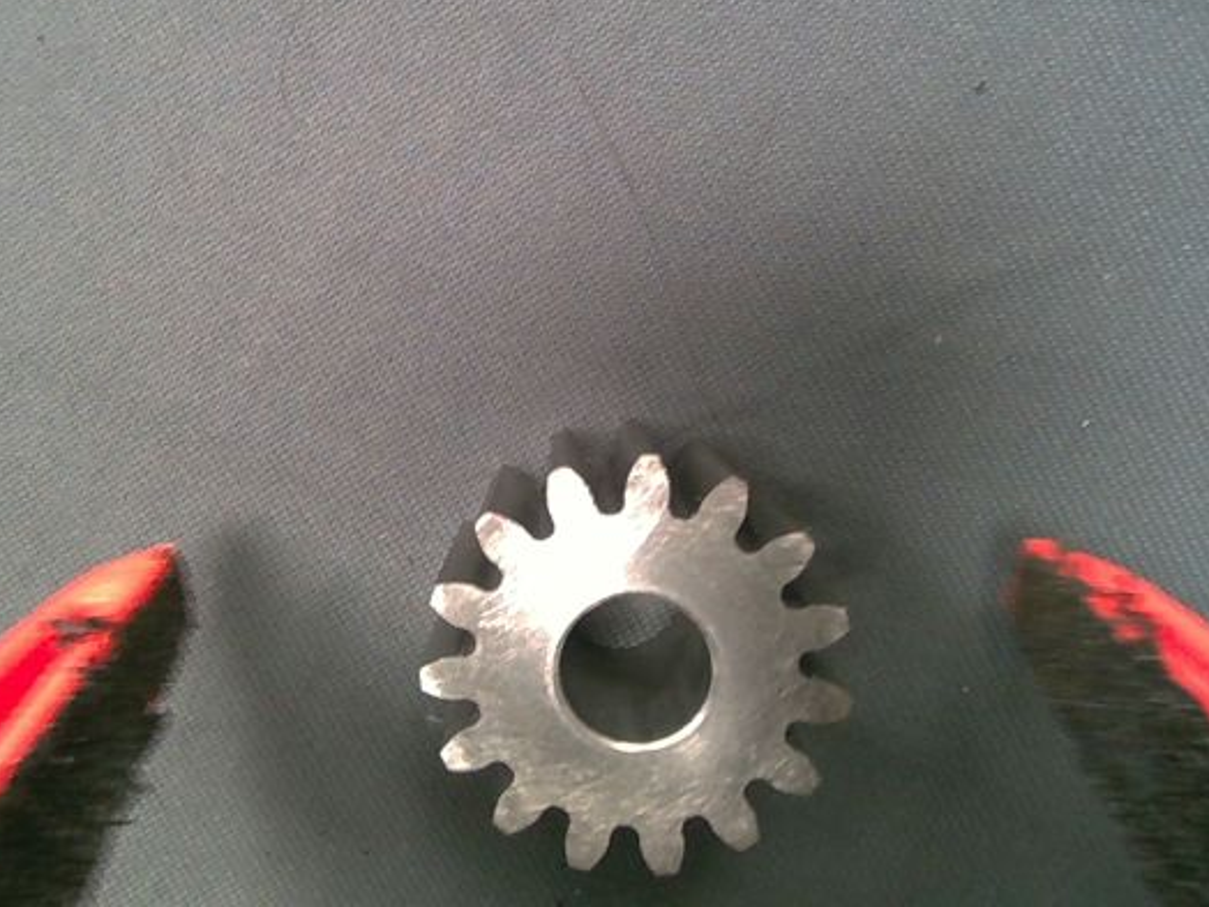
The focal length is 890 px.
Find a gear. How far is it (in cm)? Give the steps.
Position in the image: (637, 550)
Endpoints: (430, 663), (799, 663)
Apparent span = 799 - 430 = 369 px
True span ≈ 3.6 cm
Depth = focal length * true span / apparent span = 890 * 3.6 / 369 = 8.7 cm
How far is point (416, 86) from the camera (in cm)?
10.7
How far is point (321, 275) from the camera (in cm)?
10.9
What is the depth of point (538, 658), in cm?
8.6
